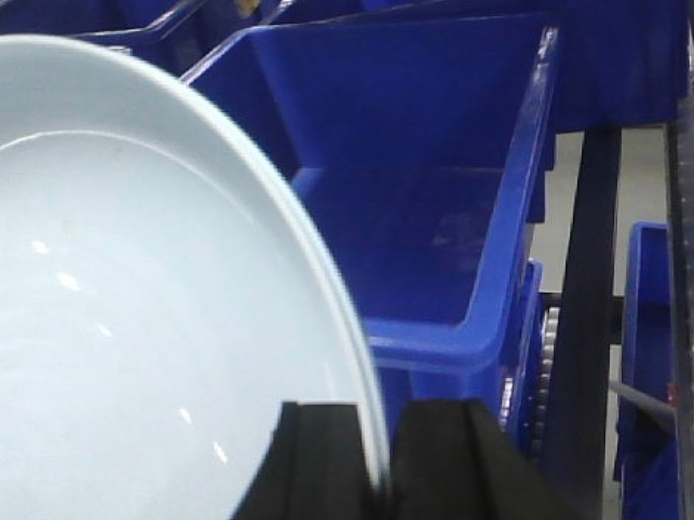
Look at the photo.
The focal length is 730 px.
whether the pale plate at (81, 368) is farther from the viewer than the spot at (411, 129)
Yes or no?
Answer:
No.
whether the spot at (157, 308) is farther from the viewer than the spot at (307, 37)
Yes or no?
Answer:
No.
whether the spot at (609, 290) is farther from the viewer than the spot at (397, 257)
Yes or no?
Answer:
No.
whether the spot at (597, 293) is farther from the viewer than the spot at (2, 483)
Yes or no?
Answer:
Yes.
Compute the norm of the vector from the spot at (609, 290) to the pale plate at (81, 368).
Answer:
Approx. 514 millimetres.
